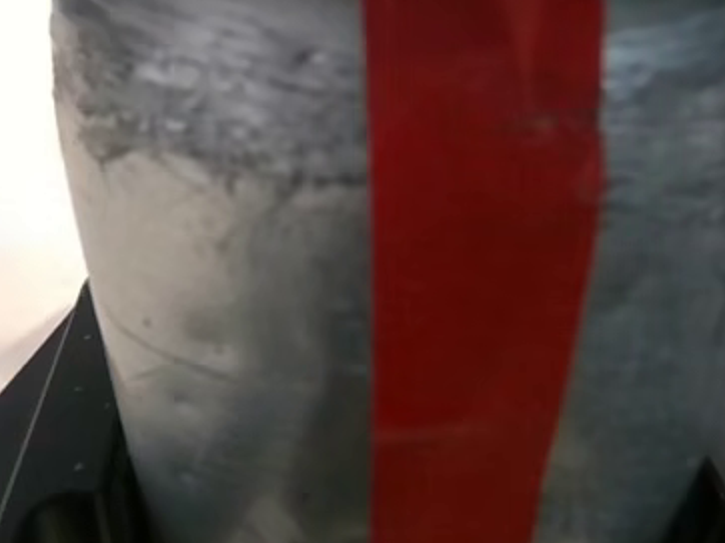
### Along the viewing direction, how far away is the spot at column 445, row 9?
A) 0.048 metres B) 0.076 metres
A)

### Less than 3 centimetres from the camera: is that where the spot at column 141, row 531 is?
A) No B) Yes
A)

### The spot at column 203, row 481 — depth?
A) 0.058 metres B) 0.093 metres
A)

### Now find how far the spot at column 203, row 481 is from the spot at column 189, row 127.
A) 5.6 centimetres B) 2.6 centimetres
B)

